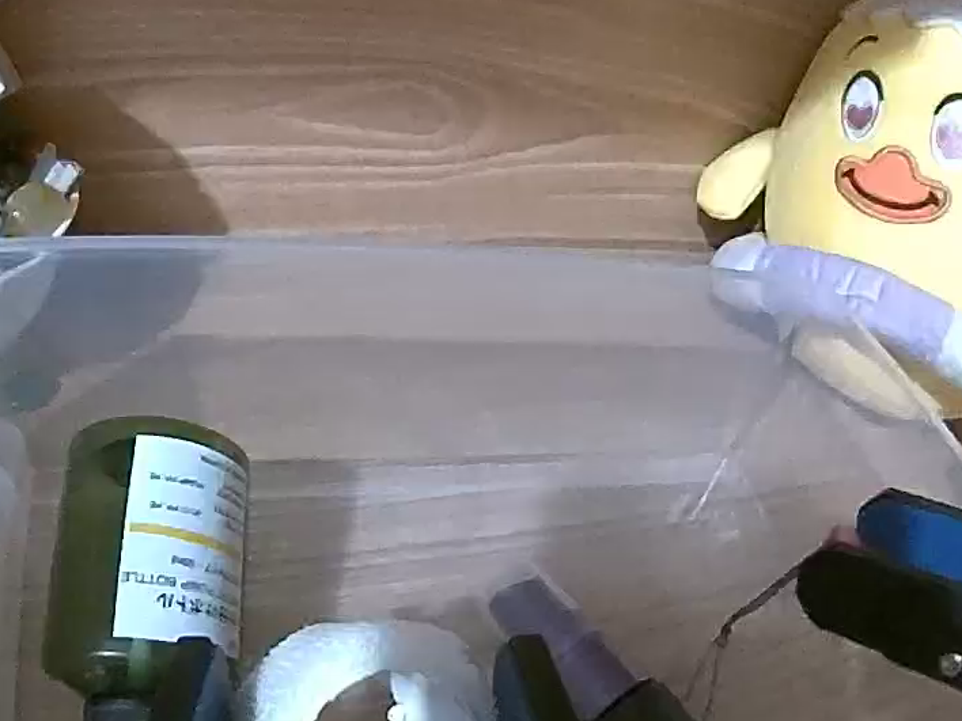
### Assuming identical actual sizes, which would cover fewer pixels: the dark green bottle located at (150, 524) or the yellow chick plush?
the yellow chick plush

### To close the gap between the yellow chick plush and the dark green bottle located at (150, 524) by moving only the dark green bottle located at (150, 524), which way should the arm slide it in the image, right or left?
right

### If I'm facing the camera, should I look to my right or left of the yellow chick plush to find the dark green bottle located at (150, 524)?
right

### Is the claim 'the yellow chick plush is nearer the camera than the dark green bottle located at (150, 524)' false?
yes

